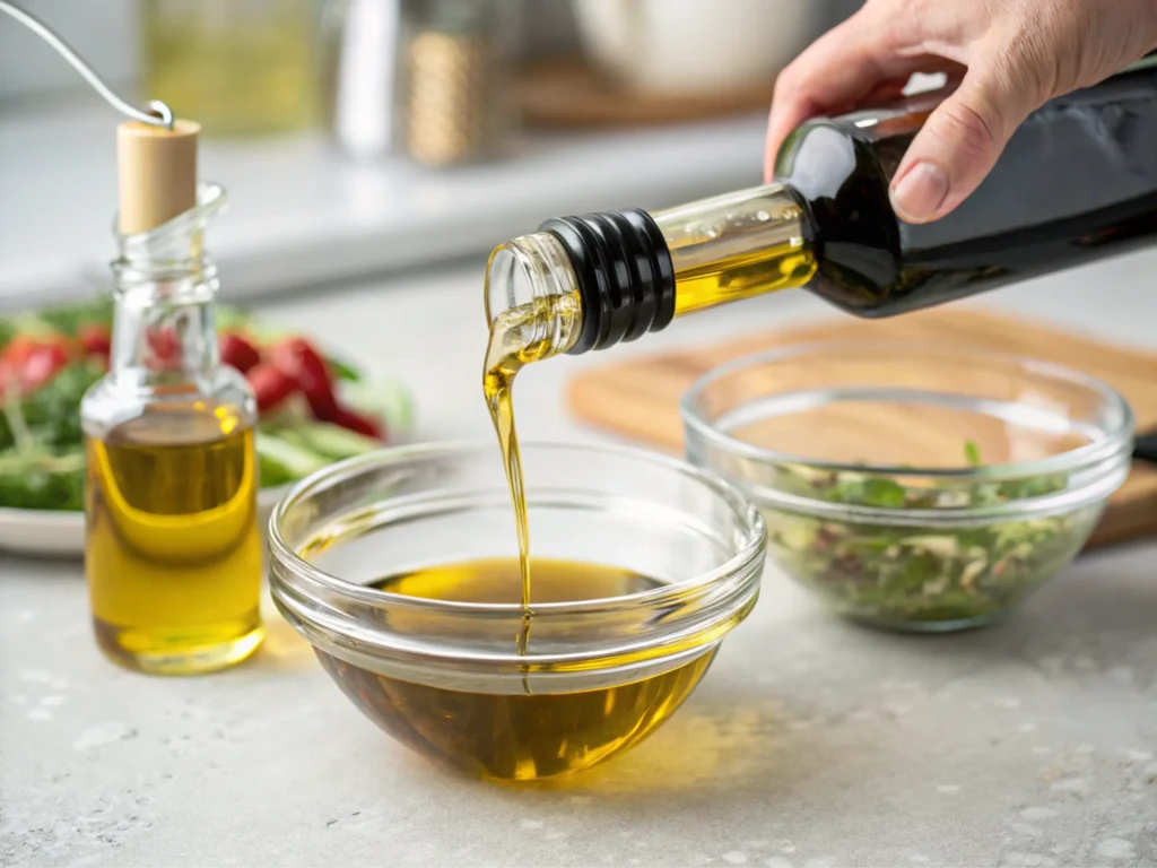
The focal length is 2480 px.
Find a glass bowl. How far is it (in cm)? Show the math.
Pixel: (488, 644)
Edges: (273, 592), (753, 599)
Apparent size = sqrt((753 - 273)^2 + (599 - 592)^2) = 480 px
Actual size: about 12.7 cm
Distance from the camera = focal length * actual size / apparent size = 2480 * 12.7 / 480 = 65.6 cm
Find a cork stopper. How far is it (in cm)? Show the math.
Pixel: (155, 174)
Edges: (141, 232), (176, 121)
Apparent size = sqrt((176 - 141)^2 + (232 - 121)^2) = 116 px
Actual size: about 3.3 cm
Distance from the camera = focal length * actual size / apparent size = 2480 * 3.3 / 116 = 70.6 cm
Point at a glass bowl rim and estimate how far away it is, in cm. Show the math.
Pixel: (515, 610)
Edges: (269, 527), (765, 534)
Apparent size = sqrt((765 - 269)^2 + (534 - 527)^2) = 496 px
Actual size: about 13.4 cm
Distance from the camera = focal length * actual size / apparent size = 2480 * 13.4 / 496 = 67.0 cm
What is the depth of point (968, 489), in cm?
73.8
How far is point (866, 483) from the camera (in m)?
0.742
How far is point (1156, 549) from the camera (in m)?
0.840
